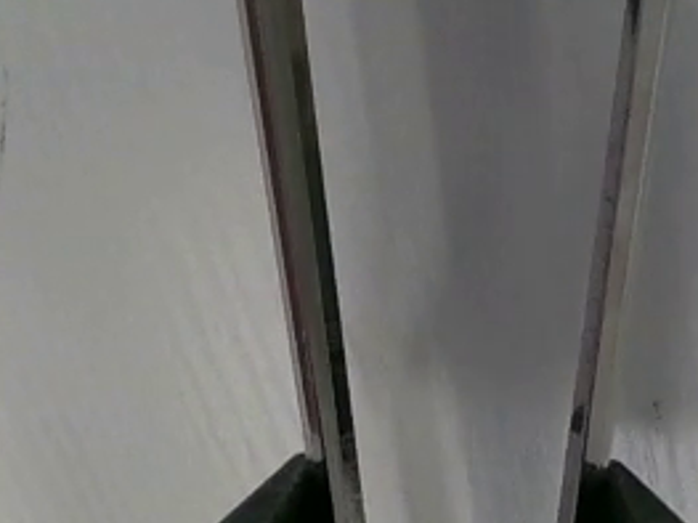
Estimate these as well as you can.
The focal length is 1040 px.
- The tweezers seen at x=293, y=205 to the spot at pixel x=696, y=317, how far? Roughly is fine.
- Roughly 61mm.
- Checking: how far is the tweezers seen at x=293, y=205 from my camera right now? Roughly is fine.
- Roughly 157mm.
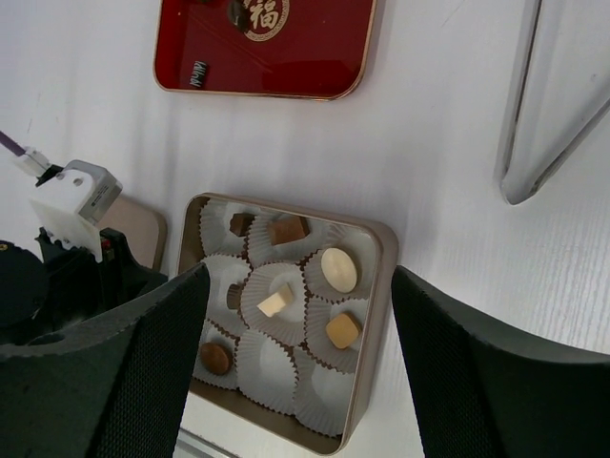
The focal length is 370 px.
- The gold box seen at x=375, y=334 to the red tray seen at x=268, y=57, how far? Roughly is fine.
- Roughly 273mm.
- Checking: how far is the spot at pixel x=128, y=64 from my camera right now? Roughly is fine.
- Roughly 444mm.
